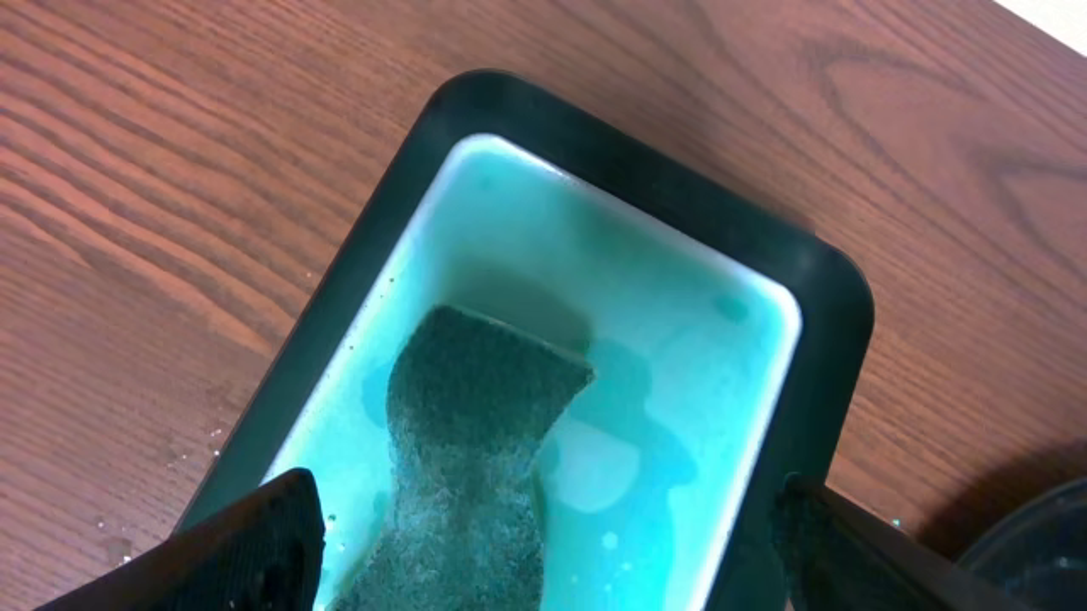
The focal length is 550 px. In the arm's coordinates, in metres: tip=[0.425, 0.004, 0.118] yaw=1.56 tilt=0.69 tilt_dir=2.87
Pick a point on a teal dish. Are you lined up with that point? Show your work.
Teal dish: at (534, 223)
Going straight down, the gripper lands at: (487, 462)
Gap right in the image ≈ 0.019 m
Gap up in the image ≈ 0.094 m
Image right, in the arm's axes = (cos(yaw), sin(yaw)) = (cos(1.56), sin(1.56)) = (0.011, 1.000)
Image up, in the arm's axes = (-sin(yaw), cos(yaw)) = (-1.000, 0.011)
Move = gap right · image right + gap up · image up = 0.019 · (0.011, 1.000) + 0.094 · (-1.000, 0.011) = (-0.094, 0.020) m
Target = tip + move = (0.425, 0.004) + (-0.094, 0.020) = (0.331, 0.024) m
Distance to move = √((-0.094)² + 0.020²) = 0.096 m
Lined up (within 0.02 m)? 0.096 ≥ 0.02, so no
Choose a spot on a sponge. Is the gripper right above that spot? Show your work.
Sponge: at (484, 384)
Going straight down, the gripper lands at: (487, 462)
Gap right in the image ≈ -0.001 m
Gap up in the image ≈ 0.025 m
Image right, in the arm's axes = (cos(yaw), sin(yaw)) = (cos(1.56), sin(1.56)) = (0.011, 1.000)
Image up, in the arm's axes = (-sin(yaw), cos(yaw)) = (-1.000, 0.011)
Move = gap right · image right + gap up · image up = -0.001 · (0.011, 1.000) + 0.025 · (-1.000, 0.011) = (-0.025, -0.001) m
Target = tip + move = (0.425, 0.004) + (-0.025, -0.001) = (0.400, 0.003) m
Distance to move = √((-0.025)² + (-0.001)²) = 0.025 m
Lined up (within 0.02 m)? 0.025 ≥ 0.02, so no
